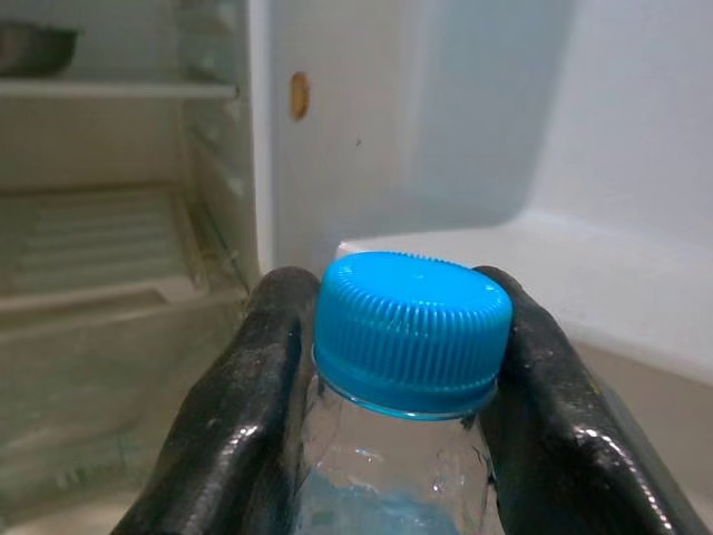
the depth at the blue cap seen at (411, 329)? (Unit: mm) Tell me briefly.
Roughly 60 millimetres.
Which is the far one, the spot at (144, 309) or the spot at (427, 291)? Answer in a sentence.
The spot at (144, 309) is the more distant one.
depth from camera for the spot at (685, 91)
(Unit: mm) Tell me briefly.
Around 144 millimetres.
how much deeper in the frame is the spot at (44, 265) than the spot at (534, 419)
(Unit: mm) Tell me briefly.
Around 320 millimetres, I think.
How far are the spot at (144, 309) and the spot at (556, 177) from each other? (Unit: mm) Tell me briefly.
340 millimetres
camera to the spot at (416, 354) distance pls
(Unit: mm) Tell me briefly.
Roughly 61 millimetres from the viewpoint.
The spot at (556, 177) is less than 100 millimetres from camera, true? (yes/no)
No
